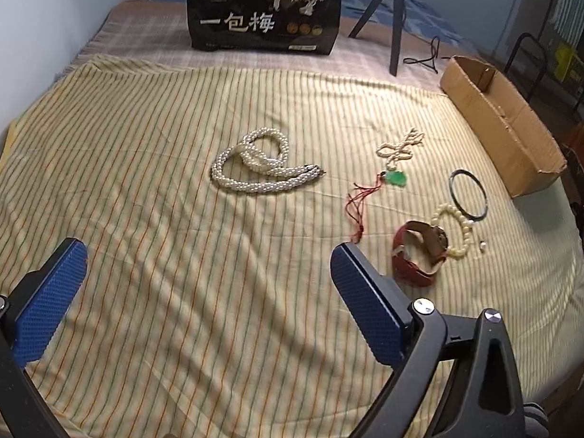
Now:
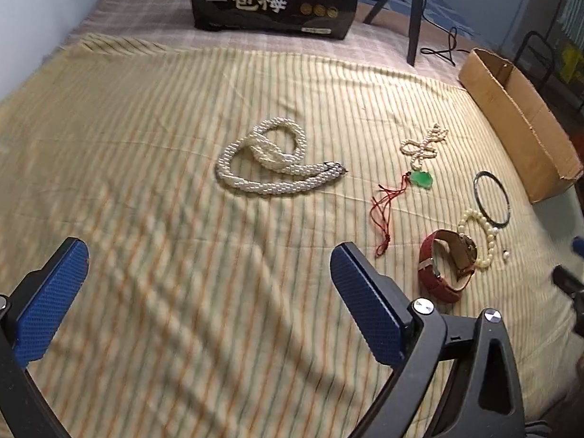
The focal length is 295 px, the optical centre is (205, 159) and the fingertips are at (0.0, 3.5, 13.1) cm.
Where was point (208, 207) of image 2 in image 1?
[204, 203]
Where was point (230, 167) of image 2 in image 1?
[223, 170]
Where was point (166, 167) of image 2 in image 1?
[168, 171]
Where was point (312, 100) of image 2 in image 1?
[295, 111]
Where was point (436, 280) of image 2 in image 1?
[407, 264]
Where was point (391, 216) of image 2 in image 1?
[366, 210]
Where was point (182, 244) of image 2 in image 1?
[182, 234]
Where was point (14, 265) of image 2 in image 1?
[36, 256]
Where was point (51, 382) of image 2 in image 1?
[68, 354]
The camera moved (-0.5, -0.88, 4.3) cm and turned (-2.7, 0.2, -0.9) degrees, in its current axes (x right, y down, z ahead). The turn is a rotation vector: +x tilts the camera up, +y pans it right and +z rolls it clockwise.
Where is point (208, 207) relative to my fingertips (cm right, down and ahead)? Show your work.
Match in image 1: (204, 203)
Lens distortion: small
Corrected for the turn = (204, 203) rotated by (2.7, -0.2, 0.9) degrees = (202, 189)
Disparity in y = 189 - 207 = -18 px
Pixels from centre = 189 - 159 = 30 px
Depth = (focal length * move down - pixels from centre * move ahead) / disparity = (295 * (-0.88) - 30 * 4.3) / (-18) = (-259.6 - 129) / (-18) = -388.6 / (-18) = 21.6 cm
Right of the camera = (x - centre x) * depth / focal length = (208 - 205) * 21.6 / 295 = 0.2 cm
Down from the camera = (y - centre y) * depth / focal length = (207 - 159) * 21.6 / 295 = 3.5 cm
Offset = (right, down, depth) - fingertips = (0.2, 3.5, 21.6) - (0.0, 3.5, 13.1) = (0.2, 0.0, 8.5) cm
Between the fingers? no
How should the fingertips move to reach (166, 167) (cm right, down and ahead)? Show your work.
Match in image 1: (168, 171)
Lens distortion: small
Corrected for the turn = (168, 171) rotated by (2.7, -0.2, 0.9) degrees = (167, 157)
Disparity in y = 157 - 167 = -10 px
Pixels from centre = 157 - 159 = -2 px
Depth = (focal length * move down - pixels from centre * move ahead) / disparity = (295 * (-0.88) - (-2) * 4.3) / (-10) = (-259.6 - (-8.6)) / (-10) = -251 / (-10) = 25.1 cm
Right of the camera = (x - centre x) * depth / focal length = (166 - 205) * 25.1 / 295 = -3.3 cm
Down from the camera = (y - centre y) * depth / focal length = (167 - 159) * 25.1 / 295 = 0.7 cm
Offset = (right, down, depth) - fingertips = (-3.3, 0.7, 25.1) - (0.0, 3.5, 13.1) = (-3.3, -2.8, 12.0) cm
Between the fingers? no
